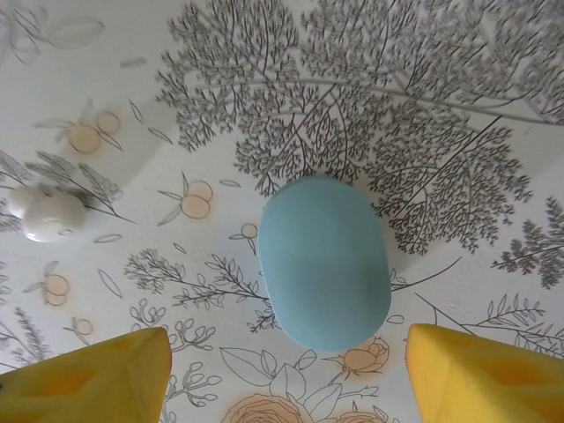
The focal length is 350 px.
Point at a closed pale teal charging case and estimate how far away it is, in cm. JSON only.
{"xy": [324, 262], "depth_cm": 11.0}
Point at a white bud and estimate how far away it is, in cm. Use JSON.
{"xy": [47, 211], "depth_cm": 11.9}
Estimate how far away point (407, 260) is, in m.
0.14
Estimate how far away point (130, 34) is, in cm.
12.1
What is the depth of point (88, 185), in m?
0.13
